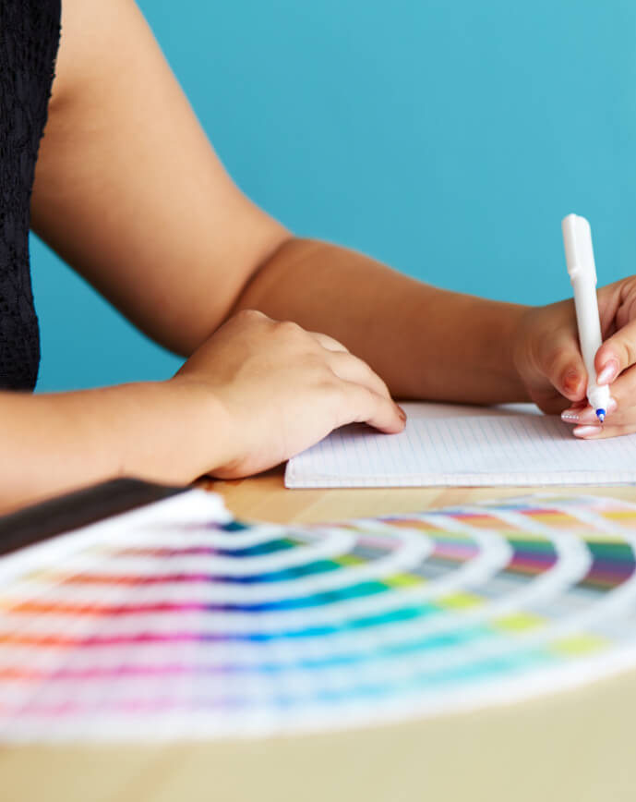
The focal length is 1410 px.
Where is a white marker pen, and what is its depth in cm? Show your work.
Position in the image: (585, 303)
Edges: (574, 214), (602, 421)
Span in the image = √((602 − 574)² + (421 − 214)²) = 209 px
Real span ≈ 13.7 cm
Distance from the camera = focal length × real span ÷ span in the image = 1410 × 13.7 ÷ 209 = 92.4 cm
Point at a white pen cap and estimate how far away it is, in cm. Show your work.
Position in the image: (578, 247)
Edges: (572, 214), (594, 285)
Span in the image = √((594 − 572)² + (285 − 214)²) = 74 px
Real span ≈ 5.0 cm
Distance from the camera = focal length × real span ÷ span in the image = 1410 × 5.0 ÷ 74 = 95.3 cm
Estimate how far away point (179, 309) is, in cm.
119.3
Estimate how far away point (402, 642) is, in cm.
57.0
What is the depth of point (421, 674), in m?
0.556
